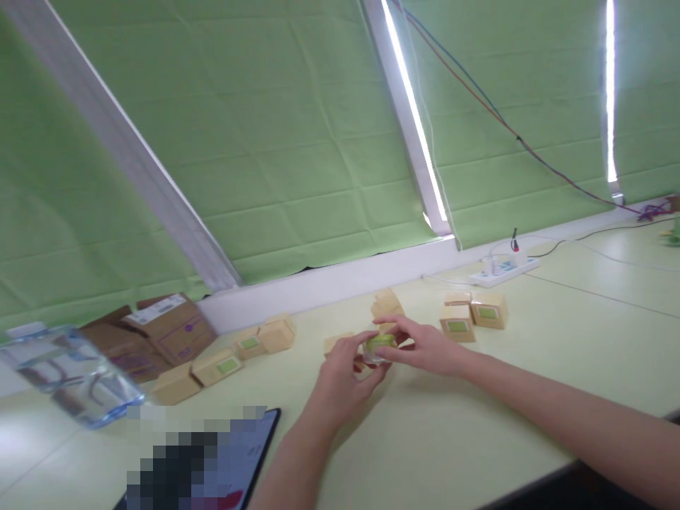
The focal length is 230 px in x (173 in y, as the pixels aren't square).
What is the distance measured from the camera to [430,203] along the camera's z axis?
779 millimetres

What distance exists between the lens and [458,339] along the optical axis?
1.210 ft

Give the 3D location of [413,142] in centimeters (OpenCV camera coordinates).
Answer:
(24.2, -48.7, 72.3)

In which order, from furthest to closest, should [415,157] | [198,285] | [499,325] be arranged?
[198,285] > [415,157] > [499,325]

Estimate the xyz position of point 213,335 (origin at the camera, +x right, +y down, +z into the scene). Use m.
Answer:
(-0.365, 0.323, 0.794)

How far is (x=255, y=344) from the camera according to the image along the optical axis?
576 millimetres

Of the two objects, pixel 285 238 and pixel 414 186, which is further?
pixel 285 238

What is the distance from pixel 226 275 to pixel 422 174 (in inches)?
30.94

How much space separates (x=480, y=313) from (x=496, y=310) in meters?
0.032

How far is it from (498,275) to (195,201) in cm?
95.8

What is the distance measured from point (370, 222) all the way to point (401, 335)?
567 mm

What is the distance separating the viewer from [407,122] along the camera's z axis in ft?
2.314

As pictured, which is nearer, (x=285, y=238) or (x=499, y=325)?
(x=499, y=325)

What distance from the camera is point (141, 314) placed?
663mm

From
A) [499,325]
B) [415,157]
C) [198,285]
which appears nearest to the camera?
[499,325]

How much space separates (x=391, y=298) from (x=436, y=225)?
482mm

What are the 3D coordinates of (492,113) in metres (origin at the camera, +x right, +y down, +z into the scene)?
(0.485, -0.602, 0.660)

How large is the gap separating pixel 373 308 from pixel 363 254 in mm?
385

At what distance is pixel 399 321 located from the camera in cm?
32.5

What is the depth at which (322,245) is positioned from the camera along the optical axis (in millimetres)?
867

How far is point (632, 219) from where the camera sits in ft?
2.203

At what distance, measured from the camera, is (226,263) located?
0.857 metres
